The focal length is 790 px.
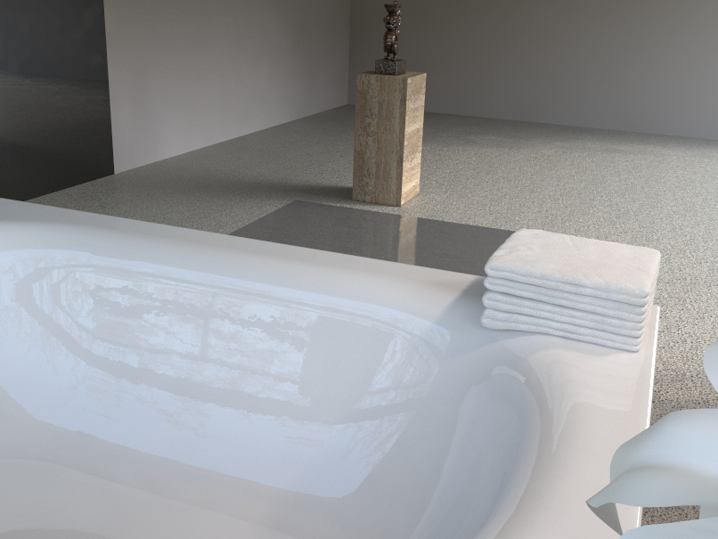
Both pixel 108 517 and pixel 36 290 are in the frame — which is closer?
pixel 108 517

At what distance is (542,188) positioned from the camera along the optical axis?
486 cm

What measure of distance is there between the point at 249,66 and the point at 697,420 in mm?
6104

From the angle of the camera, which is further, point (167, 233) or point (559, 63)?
point (559, 63)

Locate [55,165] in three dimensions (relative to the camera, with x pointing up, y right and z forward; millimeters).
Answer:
(568, -1649, 4322)

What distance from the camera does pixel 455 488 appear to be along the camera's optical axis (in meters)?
1.54

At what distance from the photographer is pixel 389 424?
5.66 feet

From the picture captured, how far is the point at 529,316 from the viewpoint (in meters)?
1.55

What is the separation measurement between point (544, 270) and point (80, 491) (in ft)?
3.76

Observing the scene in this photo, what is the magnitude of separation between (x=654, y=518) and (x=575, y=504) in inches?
36.4

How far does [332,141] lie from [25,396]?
4.31 meters

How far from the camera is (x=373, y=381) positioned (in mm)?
1761

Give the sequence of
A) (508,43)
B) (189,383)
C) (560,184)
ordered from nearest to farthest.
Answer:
(189,383), (560,184), (508,43)

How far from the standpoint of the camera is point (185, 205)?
420 centimetres

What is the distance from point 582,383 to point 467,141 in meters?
5.11

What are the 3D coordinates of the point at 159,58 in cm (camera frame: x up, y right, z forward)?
(134, -127, 501)

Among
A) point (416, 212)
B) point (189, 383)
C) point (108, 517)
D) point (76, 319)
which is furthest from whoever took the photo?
point (416, 212)

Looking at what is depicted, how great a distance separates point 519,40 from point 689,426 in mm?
7381

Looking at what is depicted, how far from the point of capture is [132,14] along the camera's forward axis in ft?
15.4

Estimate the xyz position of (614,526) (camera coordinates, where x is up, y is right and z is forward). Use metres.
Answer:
(-0.10, 0.10, 0.30)

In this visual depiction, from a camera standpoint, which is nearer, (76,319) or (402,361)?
(402,361)

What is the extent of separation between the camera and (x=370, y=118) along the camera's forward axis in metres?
4.23

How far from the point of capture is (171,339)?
6.37 feet
